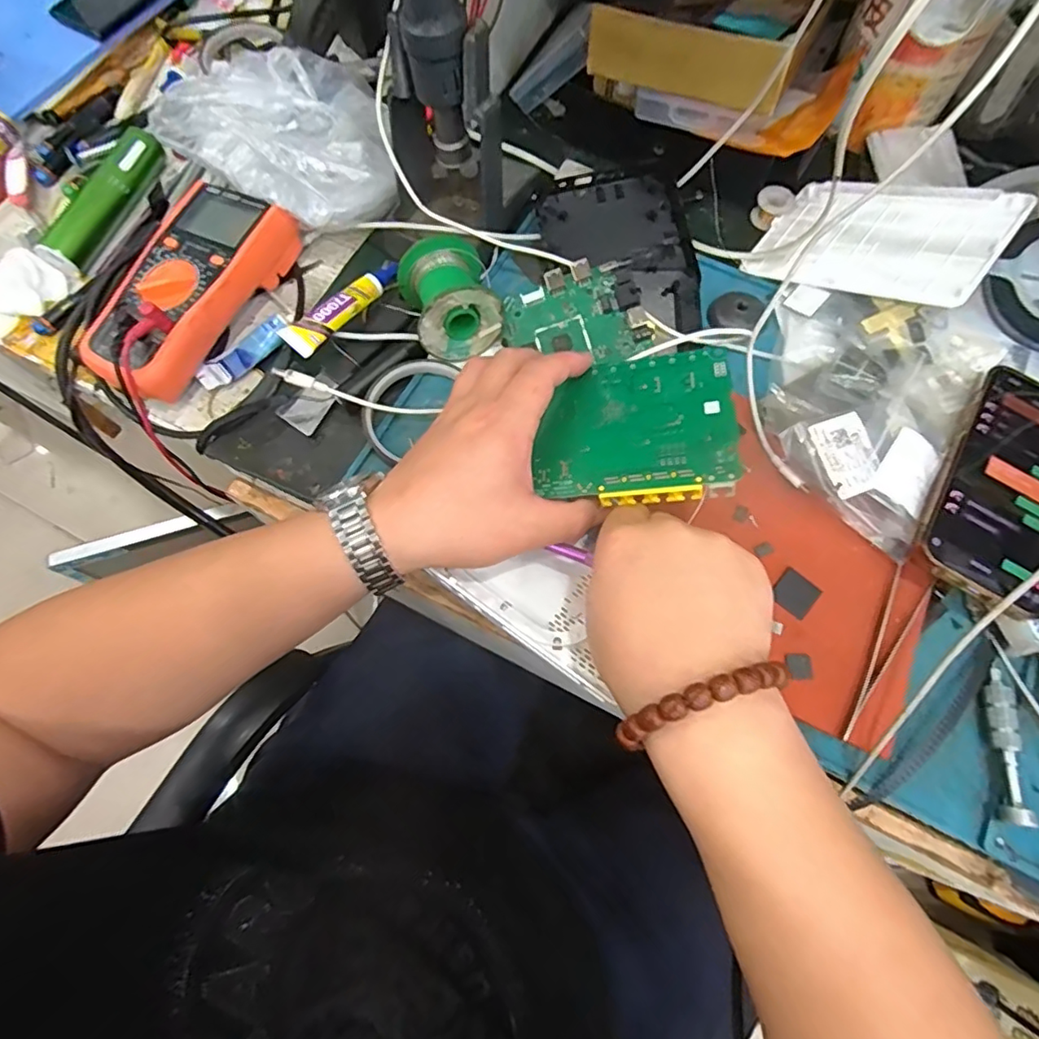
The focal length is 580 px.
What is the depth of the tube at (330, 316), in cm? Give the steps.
Edge pixels: (286, 343), (398, 265)
Real size ≈ 10.6 cm
Apparent size = sqrt((398 - 286)^2 + (343 - 265)^2) = 136 px
Depth = focal length * real size / apparent size = 580 * 10.6 / 136 = 45.2 cm
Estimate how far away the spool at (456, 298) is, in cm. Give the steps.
Edge pixels: (426, 236), (476, 356)
Real size ≈ 9.5 cm
Apparent size = sqrt((476 - 426)^2 + (356 - 236)^2) = 130 px
Depth = focal length * real size / apparent size = 580 * 9.5 / 130 = 42.4 cm
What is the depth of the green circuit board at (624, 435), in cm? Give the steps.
Edge pixels: (534, 438), (740, 437)
Real size ≈ 12.4 cm
Apparent size = sqrt((740 - 534)^2 + (438 - 437)^2) = 206 px
Depth = focal length * real size / apparent size = 580 * 12.4 / 206 = 34.9 cm
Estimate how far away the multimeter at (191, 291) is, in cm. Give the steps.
Edge pixels: (263, 200), (106, 382)
Real size ≈ 18.7 cm
Apparent size = sqrt((263 - 106)^2 + (382 - 200)^2) = 240 px
Depth = focal length * real size / apparent size = 580 * 18.7 / 240 = 45.2 cm
